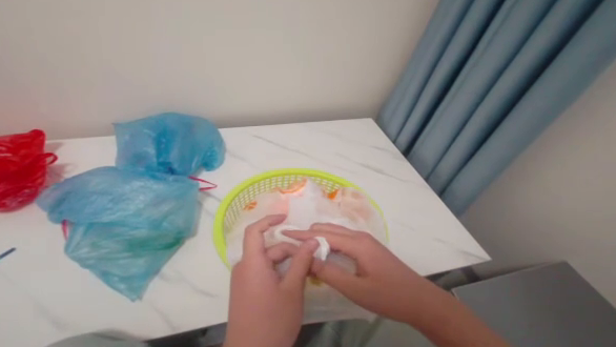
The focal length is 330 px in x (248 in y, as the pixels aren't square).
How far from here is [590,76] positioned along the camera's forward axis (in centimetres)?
51.5

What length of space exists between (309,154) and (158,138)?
1.289 feet

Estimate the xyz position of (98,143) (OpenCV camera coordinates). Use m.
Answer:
(-0.529, -0.100, 0.820)

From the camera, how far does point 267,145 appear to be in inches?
36.50

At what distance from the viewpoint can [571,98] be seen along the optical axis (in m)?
0.559

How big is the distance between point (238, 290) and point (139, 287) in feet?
1.272

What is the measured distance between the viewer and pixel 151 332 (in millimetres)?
590

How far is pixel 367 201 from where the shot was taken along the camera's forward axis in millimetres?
536

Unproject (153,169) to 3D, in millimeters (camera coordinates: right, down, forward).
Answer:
(-340, -15, 734)

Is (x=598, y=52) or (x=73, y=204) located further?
(x=73, y=204)

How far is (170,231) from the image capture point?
2.108 feet

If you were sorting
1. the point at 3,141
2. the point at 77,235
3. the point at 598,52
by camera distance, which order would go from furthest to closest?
1. the point at 3,141
2. the point at 77,235
3. the point at 598,52

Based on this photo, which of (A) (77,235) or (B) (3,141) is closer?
(A) (77,235)

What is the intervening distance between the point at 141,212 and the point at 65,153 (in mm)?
399

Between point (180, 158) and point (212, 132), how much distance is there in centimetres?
15.6

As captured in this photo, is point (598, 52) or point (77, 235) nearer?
point (598, 52)

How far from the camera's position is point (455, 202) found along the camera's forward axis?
919 millimetres

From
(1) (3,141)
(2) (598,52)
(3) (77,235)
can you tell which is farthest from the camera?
(1) (3,141)

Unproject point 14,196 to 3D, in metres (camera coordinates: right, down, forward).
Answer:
(-0.588, 0.059, 0.674)

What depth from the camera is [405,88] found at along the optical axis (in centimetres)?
88.4

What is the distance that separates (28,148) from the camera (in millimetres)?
733

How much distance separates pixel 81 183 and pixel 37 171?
0.150m

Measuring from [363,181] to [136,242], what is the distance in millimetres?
528
